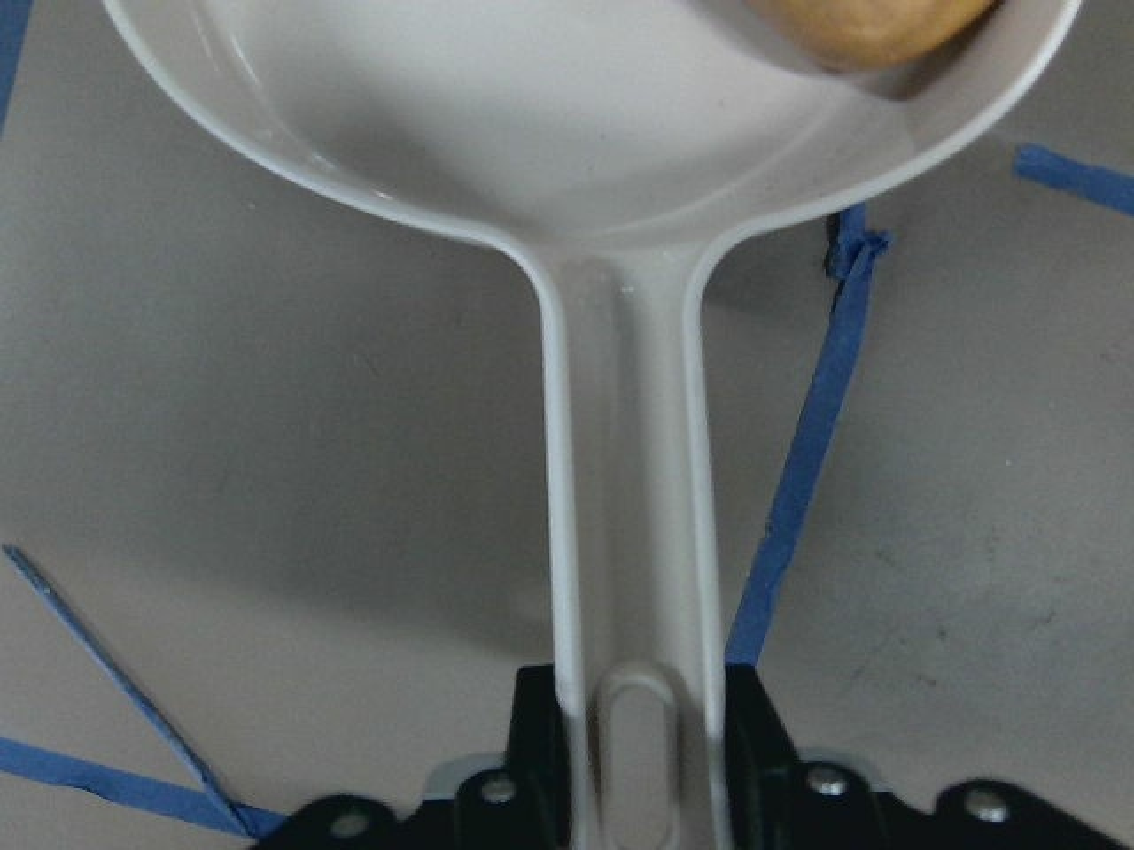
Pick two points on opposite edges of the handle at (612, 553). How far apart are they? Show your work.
Physical span ≈ 2.9 cm
Edges: (551, 557), (714, 548)
Apparent span = √((714 − 551)² + (557 − 548)²) = 163 px
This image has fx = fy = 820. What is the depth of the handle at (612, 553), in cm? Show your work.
Distance from the camera = focal length × physical span / apparent span = 820 × 2.9 / 163 = 14.6 cm
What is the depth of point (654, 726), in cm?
13.9
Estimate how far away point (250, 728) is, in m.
0.23
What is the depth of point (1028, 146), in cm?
22.3
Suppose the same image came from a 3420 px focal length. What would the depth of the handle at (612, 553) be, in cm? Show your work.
Distance from the camera = focal length × physical span / apparent span = 3420 × 2.9 / 163 = 60.8 cm
